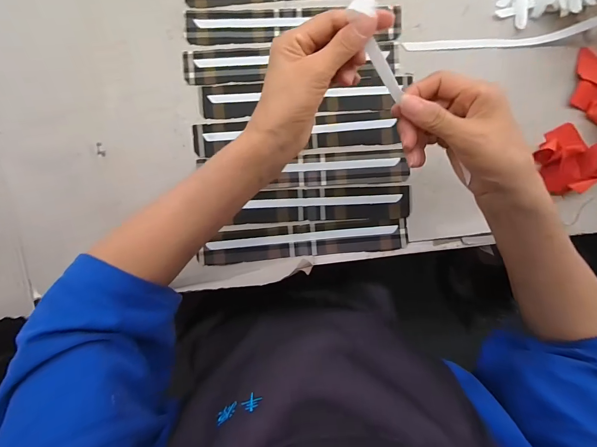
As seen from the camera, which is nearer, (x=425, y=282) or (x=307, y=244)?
(x=307, y=244)

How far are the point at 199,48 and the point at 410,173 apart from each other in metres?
0.30

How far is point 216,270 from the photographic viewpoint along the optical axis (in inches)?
15.79

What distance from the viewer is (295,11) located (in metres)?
0.39

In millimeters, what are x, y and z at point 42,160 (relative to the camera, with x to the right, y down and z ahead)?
(-307, -76, 387)

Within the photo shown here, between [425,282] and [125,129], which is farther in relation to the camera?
[425,282]

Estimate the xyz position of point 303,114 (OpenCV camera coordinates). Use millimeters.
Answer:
(4, -84, 246)

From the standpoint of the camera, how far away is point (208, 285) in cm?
39.7

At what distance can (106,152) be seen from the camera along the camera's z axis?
39.6 cm

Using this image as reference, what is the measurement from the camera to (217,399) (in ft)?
0.92

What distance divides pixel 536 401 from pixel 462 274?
68.8 cm

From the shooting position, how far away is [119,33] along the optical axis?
390 mm

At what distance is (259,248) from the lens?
0.40 meters

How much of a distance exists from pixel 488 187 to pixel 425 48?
22.0cm

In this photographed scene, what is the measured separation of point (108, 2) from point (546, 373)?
2.073ft

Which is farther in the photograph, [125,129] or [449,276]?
[449,276]

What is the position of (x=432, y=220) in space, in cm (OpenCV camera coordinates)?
(16.8, -0.4, 40.3)

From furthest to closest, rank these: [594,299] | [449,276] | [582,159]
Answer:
[449,276] → [582,159] → [594,299]

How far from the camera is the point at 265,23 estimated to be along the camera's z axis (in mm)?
394

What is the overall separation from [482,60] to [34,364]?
0.53 meters

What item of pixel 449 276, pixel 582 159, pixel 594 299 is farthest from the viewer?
pixel 449 276

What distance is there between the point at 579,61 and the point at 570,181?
0.15m

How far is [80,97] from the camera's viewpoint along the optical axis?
0.39 meters
